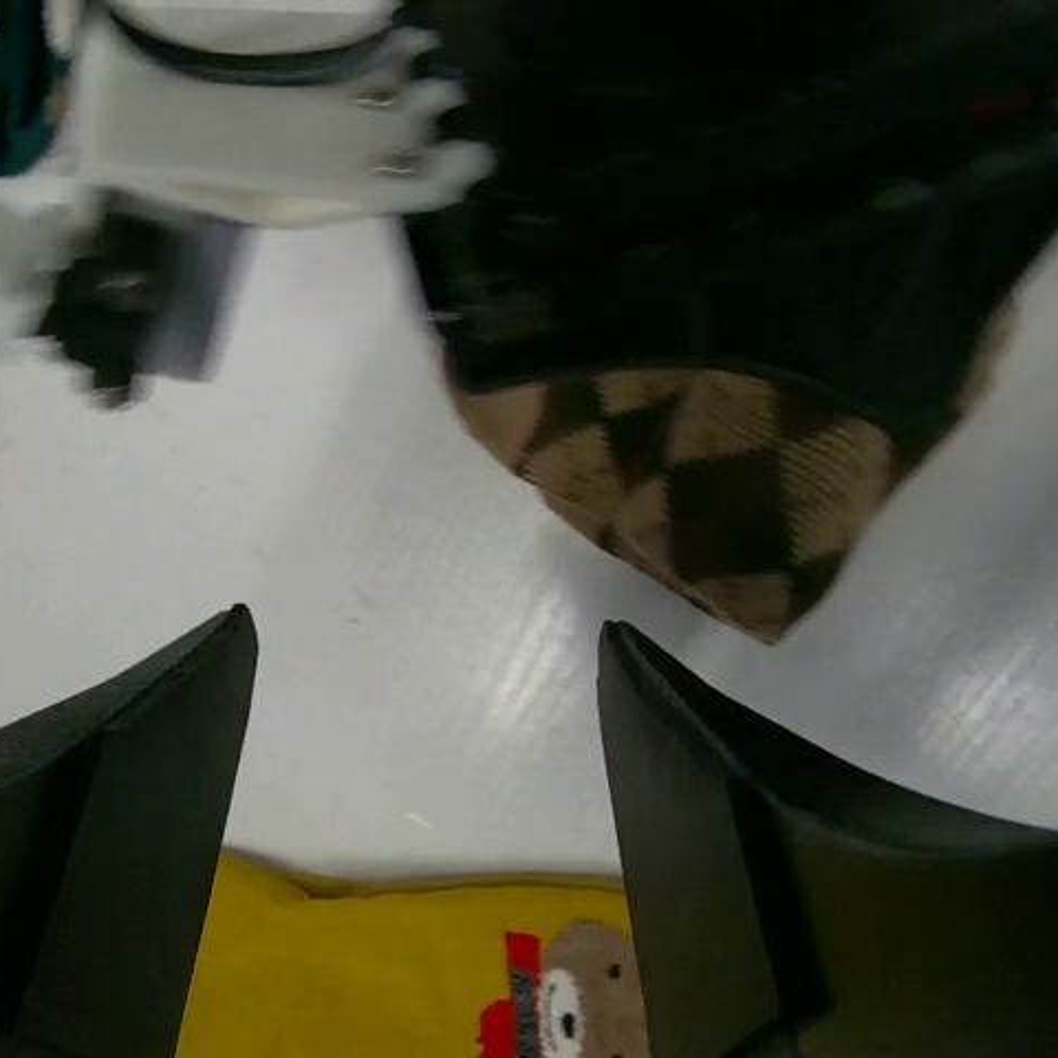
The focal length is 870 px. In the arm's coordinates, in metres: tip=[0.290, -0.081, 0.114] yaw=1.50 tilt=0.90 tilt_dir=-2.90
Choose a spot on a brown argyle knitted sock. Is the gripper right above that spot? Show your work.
Brown argyle knitted sock: at (724, 483)
Where the gripper would land: (573, 586)
Offset right in the image ≈ 0.045 m
Offset up in the image ≈ 0.028 m
Image right, in the arm's axes = (cos(yaw), sin(yaw)) = (cos(1.50), sin(1.50)) = (0.071, 0.997)
Image up, in the arm's axes = (-sin(yaw), cos(yaw)) = (-0.997, 0.071)
Move = offset right × image right + offset up × image up = 0.045 × (0.071, 0.997) + 0.028 × (-0.997, 0.071) = (-0.025, 0.047) m
Target = tip + move = (0.290, -0.081) + (-0.025, 0.047) = (0.265, -0.034) m
Length of the move = √((-0.025)² + 0.047²) = 0.053 m
Lined up (within 0.02 m)? 0.053 ≥ 0.02, so no
